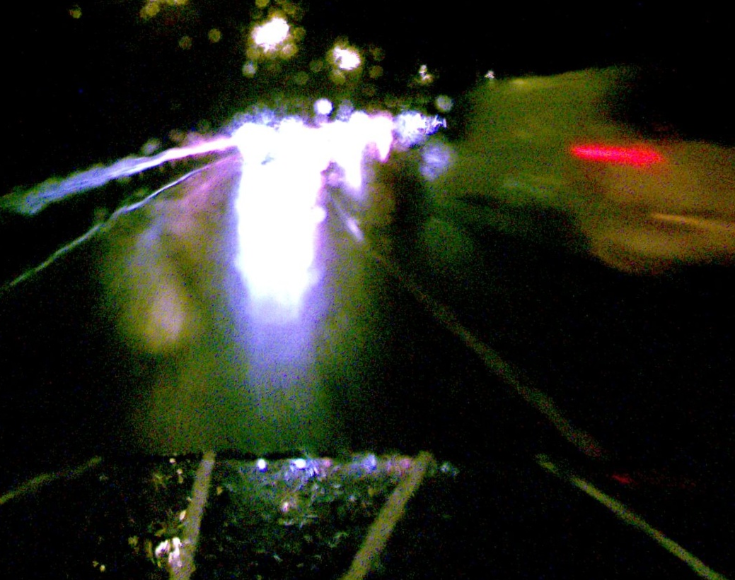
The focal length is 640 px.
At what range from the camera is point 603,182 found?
5327mm

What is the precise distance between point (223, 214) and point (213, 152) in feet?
57.5

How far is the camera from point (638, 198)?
4.95 meters

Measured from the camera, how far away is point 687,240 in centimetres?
457

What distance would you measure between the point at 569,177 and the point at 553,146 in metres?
0.41

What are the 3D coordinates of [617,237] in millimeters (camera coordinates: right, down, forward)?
(1719, -411, 5156)

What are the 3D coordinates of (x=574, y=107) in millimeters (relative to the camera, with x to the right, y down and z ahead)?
(1701, -1520, 5727)

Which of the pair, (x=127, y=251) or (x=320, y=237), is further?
(x=320, y=237)

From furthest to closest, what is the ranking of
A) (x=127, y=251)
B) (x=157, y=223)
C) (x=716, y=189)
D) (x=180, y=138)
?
1. (x=180, y=138)
2. (x=157, y=223)
3. (x=127, y=251)
4. (x=716, y=189)

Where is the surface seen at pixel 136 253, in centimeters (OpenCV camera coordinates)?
(-300, -38, 822)

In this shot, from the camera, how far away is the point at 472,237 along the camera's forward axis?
316 inches

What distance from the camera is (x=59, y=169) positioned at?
22.7 metres

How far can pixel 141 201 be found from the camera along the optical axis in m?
13.1

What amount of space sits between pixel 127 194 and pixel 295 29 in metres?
13.4

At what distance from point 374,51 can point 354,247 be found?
674cm

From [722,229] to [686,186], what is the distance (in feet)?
1.00

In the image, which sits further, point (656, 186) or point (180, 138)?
point (180, 138)

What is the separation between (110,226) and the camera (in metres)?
10.1

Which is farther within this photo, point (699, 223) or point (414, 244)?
point (414, 244)

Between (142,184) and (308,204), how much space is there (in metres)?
5.87

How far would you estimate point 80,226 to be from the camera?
384 inches

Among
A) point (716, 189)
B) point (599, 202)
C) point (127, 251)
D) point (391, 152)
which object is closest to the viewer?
point (716, 189)

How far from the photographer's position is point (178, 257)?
7945 millimetres
